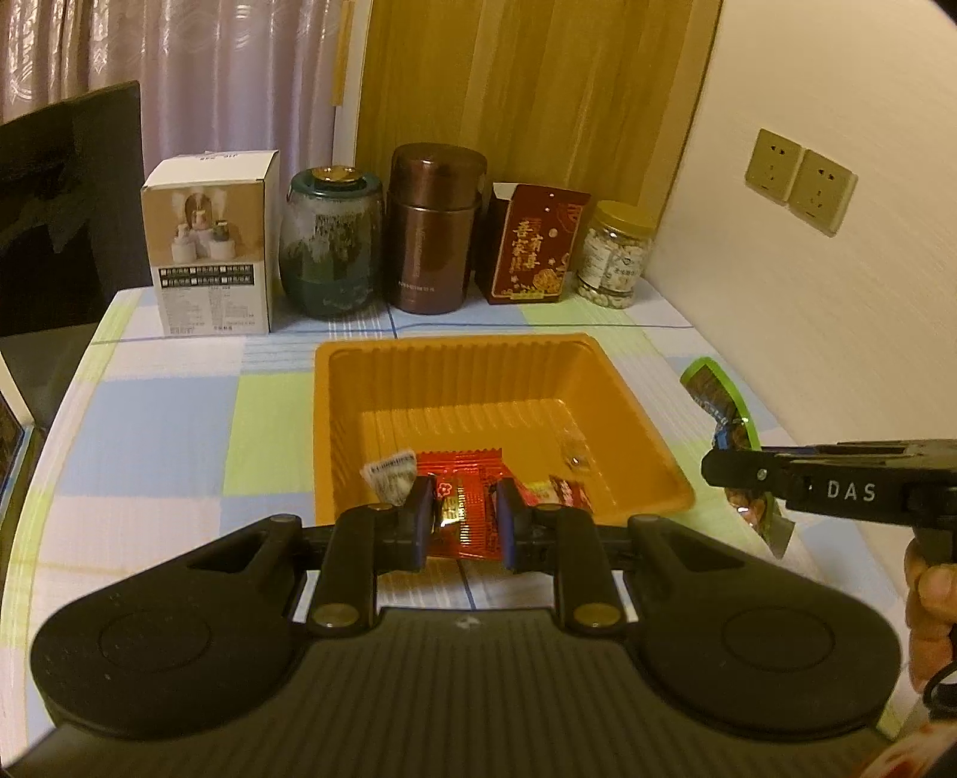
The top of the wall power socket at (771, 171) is 12.9 inches above the work surface.
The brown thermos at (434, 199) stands 7.4 inches high.
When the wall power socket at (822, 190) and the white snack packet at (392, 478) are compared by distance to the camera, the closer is the white snack packet.
